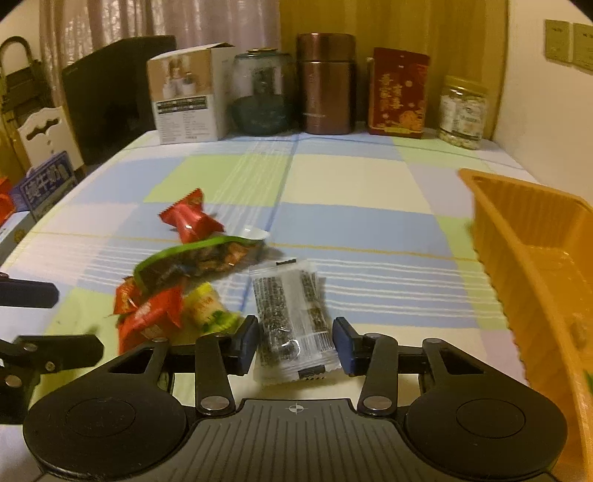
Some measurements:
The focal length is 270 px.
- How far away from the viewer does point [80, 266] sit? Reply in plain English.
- Point [80, 266] sits 0.226 m from the camera.
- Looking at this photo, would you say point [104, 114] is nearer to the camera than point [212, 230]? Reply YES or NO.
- NO.
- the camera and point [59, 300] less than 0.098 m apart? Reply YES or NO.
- NO.
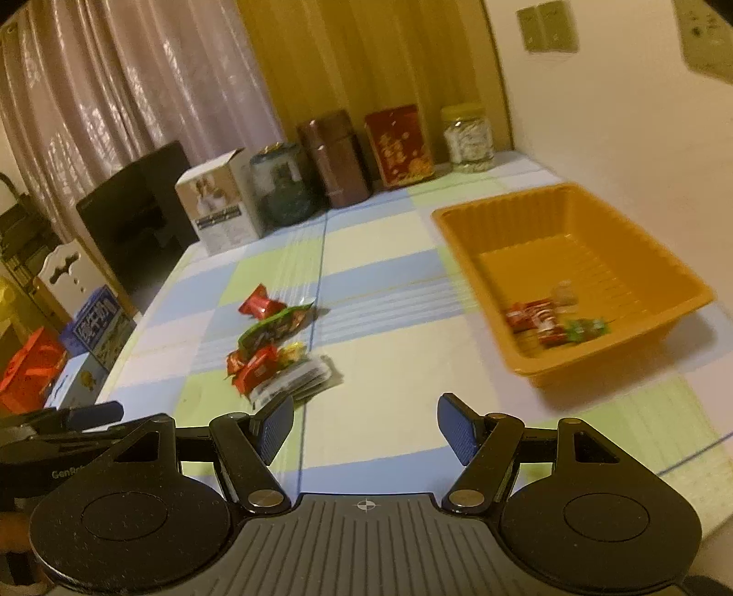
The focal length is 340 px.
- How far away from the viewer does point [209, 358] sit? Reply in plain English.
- Point [209, 358] sits 0.424 m from the camera.
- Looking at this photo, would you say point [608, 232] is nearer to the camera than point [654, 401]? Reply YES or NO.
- NO.
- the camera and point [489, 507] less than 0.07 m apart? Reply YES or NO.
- YES.
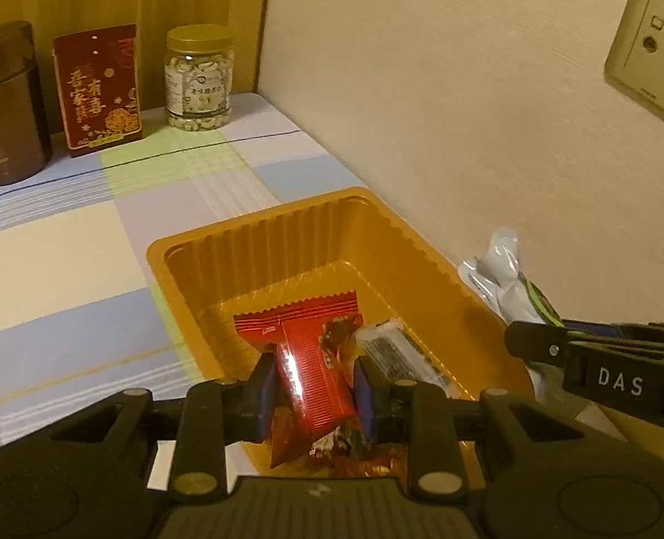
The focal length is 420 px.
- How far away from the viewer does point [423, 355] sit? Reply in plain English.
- Point [423, 355] sits 0.316 m from the camera.
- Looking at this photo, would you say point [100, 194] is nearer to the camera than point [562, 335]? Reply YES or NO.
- NO.
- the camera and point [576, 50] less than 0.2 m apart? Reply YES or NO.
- NO.
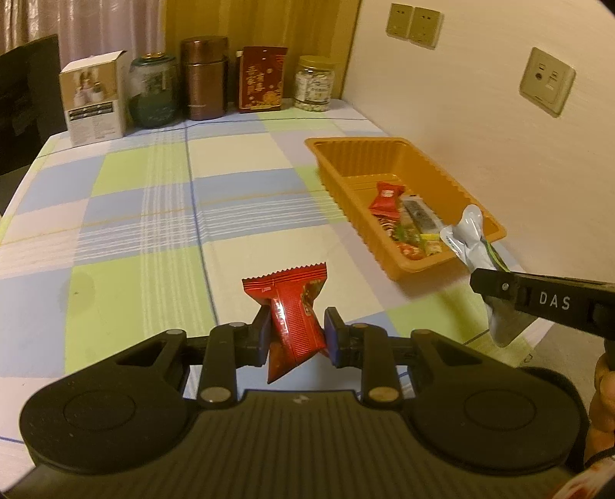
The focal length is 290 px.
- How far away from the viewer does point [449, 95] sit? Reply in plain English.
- Point [449, 95] sits 0.453 m from the camera.
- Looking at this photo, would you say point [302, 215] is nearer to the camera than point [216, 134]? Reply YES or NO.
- YES.
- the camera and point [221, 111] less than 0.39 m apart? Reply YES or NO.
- NO.
